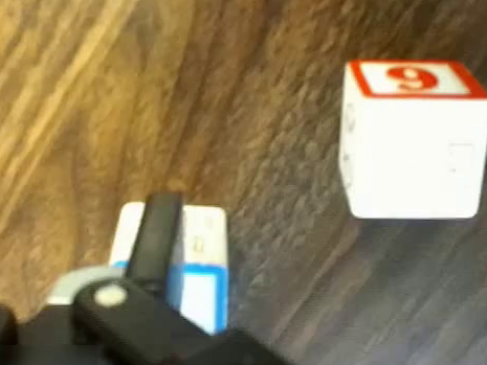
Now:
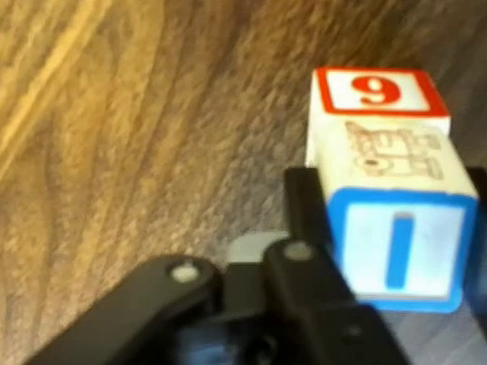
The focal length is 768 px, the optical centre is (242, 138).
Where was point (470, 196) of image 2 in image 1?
moved
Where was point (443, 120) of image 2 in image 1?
[485, 103]
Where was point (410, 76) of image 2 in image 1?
[445, 67]
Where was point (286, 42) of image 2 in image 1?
[317, 35]
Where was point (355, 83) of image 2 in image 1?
[391, 73]
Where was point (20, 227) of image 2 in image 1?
[44, 234]
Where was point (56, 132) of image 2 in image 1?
[82, 132]
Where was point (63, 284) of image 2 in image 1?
hidden
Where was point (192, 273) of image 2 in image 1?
on the gripper
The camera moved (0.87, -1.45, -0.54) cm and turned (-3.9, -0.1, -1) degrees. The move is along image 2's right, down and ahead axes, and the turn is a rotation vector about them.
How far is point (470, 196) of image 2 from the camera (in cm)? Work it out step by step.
In image 1: it moved, so can't triangulate
Depth by eye: about 14.8 cm
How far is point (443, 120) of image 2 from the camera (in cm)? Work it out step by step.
In image 1: (485, 103)
Lens distortion: small
Corrected for the turn = (485, 103) rotated by (3.9, 0.1, 1) degrees = (489, 55)
Parallax in y = 55 - 120 = -65 px
Pixels from centre = 55 - 138 = -83 px
Depth = (focal length * move down - pixels from centre * move ahead) / parallax = (768 * (-1.45) - (-83) * (-0.54)) / (-65) = (-1113.6 - 44.82) / (-65) = -1158.42 / (-65) = 17.8 cm
